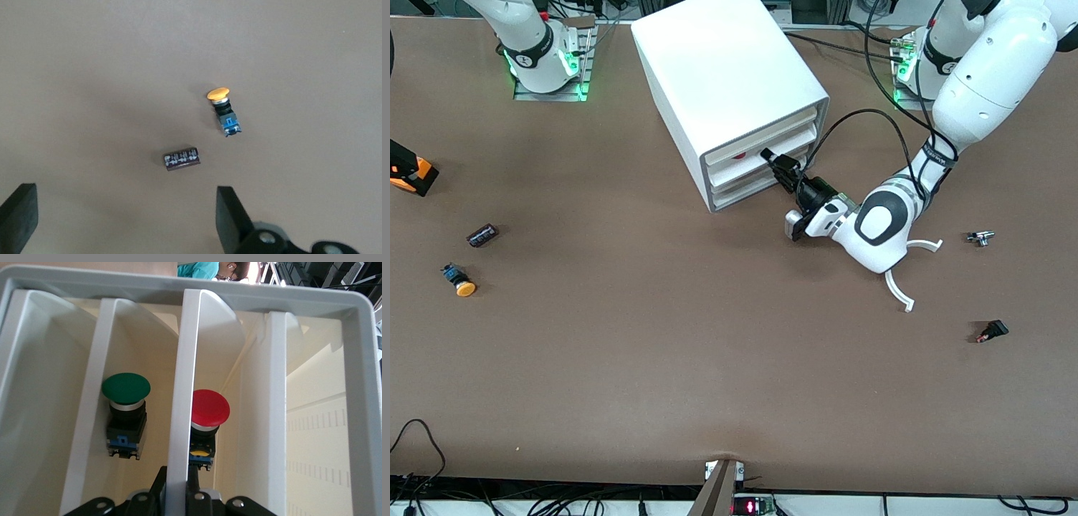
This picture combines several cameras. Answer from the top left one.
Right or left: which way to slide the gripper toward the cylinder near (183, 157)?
right

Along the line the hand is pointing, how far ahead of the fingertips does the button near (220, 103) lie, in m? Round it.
0.36 m

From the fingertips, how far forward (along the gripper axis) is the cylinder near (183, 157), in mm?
368 mm

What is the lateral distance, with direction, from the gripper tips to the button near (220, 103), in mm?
135 mm to the right

